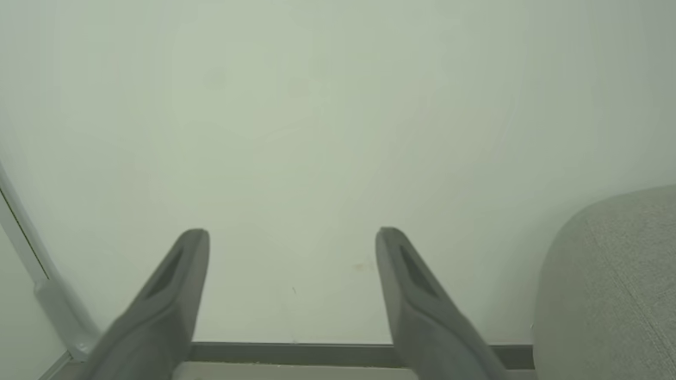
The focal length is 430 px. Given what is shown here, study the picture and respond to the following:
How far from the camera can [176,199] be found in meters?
0.678

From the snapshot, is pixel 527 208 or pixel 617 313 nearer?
pixel 617 313

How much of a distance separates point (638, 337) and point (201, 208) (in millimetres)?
585

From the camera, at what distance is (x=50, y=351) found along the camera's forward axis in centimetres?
77.9

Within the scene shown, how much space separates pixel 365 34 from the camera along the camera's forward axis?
0.523 metres

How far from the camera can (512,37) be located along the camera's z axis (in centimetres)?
49.3

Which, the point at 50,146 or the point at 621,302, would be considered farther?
the point at 50,146

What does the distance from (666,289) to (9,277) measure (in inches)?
37.82

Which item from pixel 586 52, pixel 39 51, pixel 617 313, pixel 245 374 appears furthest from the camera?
pixel 245 374

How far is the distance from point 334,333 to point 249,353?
0.194m

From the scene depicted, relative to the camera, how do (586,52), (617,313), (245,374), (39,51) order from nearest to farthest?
1. (617,313)
2. (586,52)
3. (39,51)
4. (245,374)

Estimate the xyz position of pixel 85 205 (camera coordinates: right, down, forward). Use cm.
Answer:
(-45.9, 2.6, 72.2)

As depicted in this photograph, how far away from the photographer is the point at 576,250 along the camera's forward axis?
44.7 centimetres

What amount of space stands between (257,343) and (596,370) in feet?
1.939

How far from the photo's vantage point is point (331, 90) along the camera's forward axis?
0.557 m

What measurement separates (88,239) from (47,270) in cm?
14.3

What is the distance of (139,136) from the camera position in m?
0.643

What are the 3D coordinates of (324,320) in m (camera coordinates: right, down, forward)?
(-0.026, 0.231, 0.721)

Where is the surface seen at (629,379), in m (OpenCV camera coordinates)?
(0.210, 0.137, 0.299)

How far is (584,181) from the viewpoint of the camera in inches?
21.22

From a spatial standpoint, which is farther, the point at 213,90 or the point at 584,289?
the point at 213,90

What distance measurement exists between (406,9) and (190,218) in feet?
1.476

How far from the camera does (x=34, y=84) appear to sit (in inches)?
25.22
